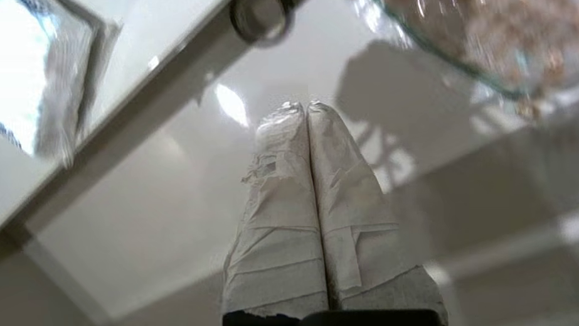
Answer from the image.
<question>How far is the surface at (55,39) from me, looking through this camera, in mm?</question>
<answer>Approx. 226 millimeters</answer>
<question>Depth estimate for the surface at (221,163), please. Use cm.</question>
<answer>Approx. 50.0 centimeters</answer>
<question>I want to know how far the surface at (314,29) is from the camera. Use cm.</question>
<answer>Approx. 38.5 centimeters</answer>
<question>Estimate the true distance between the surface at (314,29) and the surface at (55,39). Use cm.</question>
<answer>Approx. 23.4 centimeters</answer>
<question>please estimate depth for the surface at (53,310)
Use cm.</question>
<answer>Approx. 73.2 centimeters</answer>
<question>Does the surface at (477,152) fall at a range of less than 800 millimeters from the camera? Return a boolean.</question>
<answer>True</answer>
